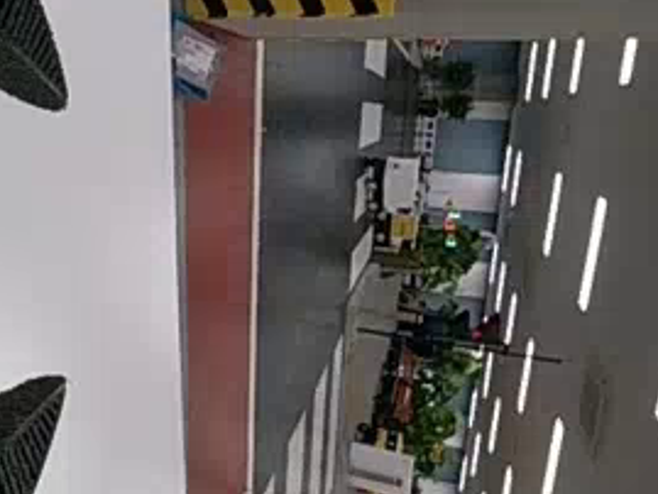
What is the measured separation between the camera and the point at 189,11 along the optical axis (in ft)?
6.529

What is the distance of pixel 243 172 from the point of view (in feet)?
9.131

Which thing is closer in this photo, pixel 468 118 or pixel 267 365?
pixel 267 365

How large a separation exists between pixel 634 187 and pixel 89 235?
5.701m

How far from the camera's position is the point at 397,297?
1069.8cm

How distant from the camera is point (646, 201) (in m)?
4.820

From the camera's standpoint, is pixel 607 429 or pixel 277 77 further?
pixel 607 429

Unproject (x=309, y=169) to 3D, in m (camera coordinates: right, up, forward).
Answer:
(-0.162, 0.598, 4.114)

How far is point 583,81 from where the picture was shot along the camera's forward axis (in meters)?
7.535

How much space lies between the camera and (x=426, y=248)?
946.8cm

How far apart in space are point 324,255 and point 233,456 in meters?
2.262

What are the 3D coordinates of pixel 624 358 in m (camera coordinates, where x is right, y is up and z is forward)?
(2.577, -0.976, 4.903)

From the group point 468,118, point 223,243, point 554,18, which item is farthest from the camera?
point 468,118

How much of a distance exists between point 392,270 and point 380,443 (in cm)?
276.3

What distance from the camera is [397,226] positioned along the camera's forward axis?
27.418 feet

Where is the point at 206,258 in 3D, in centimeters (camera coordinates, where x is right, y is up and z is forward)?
(-57.4, -5.1, 243.5)

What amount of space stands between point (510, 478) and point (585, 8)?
8.303m

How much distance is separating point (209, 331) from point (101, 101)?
2.323 metres

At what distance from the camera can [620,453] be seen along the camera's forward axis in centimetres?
476.4

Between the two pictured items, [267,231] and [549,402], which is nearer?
[267,231]

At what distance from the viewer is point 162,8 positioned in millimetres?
383

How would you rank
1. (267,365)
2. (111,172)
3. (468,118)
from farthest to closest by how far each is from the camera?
(468,118)
(267,365)
(111,172)

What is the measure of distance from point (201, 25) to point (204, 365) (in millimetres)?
1566
